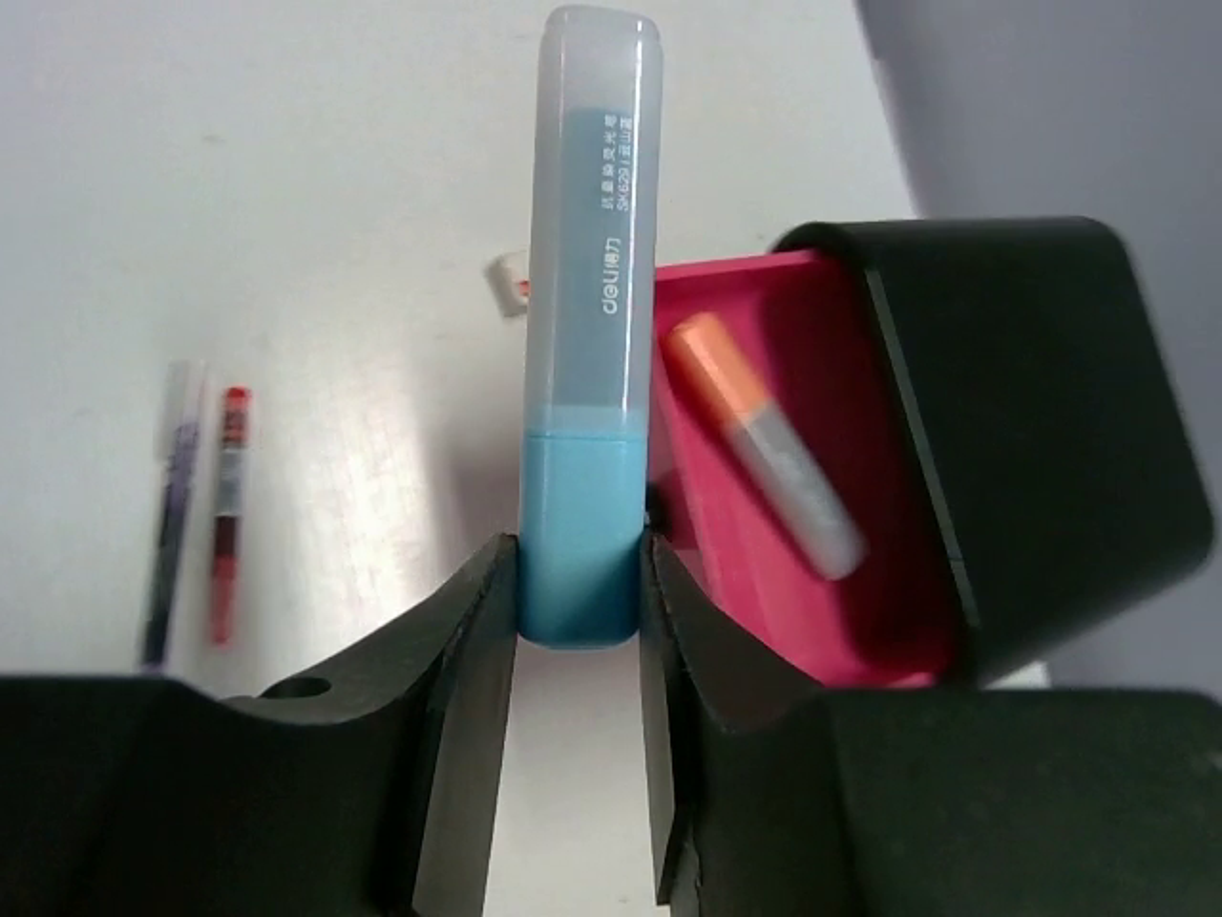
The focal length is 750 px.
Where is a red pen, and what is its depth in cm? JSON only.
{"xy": [239, 396], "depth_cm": 33.6}
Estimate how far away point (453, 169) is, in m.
0.412
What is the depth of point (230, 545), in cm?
32.2
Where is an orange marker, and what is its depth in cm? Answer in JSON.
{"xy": [701, 348], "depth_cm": 28.5}
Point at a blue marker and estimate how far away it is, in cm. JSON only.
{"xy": [600, 56], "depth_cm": 13.4}
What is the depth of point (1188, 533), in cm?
34.0
